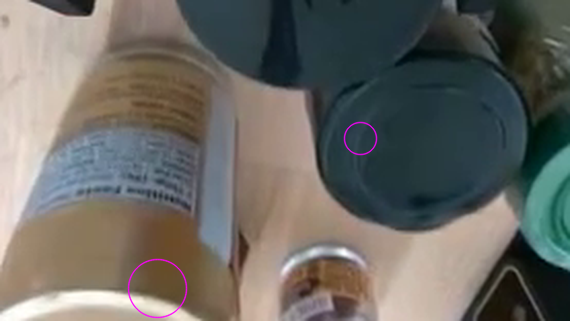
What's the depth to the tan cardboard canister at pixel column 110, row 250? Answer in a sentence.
Its depth is about 15.3 cm.
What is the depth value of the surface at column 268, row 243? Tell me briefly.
Depth: 29.4 cm.
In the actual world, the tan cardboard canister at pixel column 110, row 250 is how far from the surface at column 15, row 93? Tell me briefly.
Roughly 11.6 cm.
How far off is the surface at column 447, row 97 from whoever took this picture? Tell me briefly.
12.4 cm from the camera.
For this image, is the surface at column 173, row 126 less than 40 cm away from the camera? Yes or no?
Yes
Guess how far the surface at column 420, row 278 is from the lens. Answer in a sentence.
It's 31.5 cm away.
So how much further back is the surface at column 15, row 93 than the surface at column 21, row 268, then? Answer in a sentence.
My estimate is 9.0 cm.
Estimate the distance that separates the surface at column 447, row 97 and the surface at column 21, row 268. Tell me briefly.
Best guess: 10.0 cm.
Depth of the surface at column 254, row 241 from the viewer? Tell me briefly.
Depth: 29.3 cm.
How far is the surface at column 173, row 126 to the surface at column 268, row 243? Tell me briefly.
Just about 11.3 cm.
